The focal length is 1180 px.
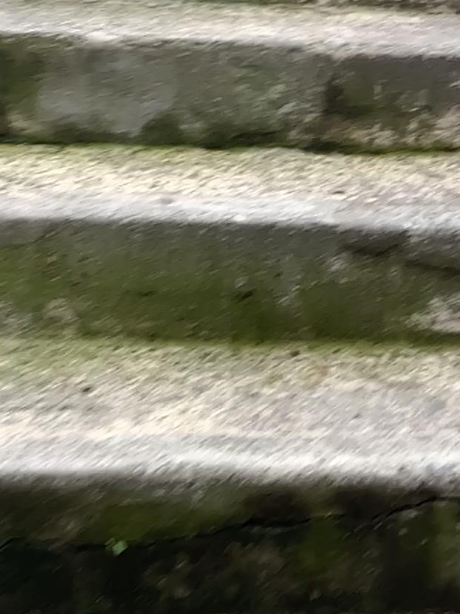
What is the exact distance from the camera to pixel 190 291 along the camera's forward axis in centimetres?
138

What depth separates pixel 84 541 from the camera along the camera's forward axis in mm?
1140

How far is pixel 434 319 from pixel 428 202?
0.15 metres

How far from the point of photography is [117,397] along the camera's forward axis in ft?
4.07

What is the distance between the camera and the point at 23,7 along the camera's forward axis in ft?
5.59

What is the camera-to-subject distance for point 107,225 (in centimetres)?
135

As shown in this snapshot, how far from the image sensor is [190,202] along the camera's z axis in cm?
139

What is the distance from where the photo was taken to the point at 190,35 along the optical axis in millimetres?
1576

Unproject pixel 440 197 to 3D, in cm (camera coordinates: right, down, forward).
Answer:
(26, -14, 147)

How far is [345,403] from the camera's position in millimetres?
1255

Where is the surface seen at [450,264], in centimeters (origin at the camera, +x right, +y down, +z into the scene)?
(26, -5, 140)

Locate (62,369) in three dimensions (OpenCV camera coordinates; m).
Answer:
(-0.18, 0.07, 1.30)

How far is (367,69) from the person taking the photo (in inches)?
63.0
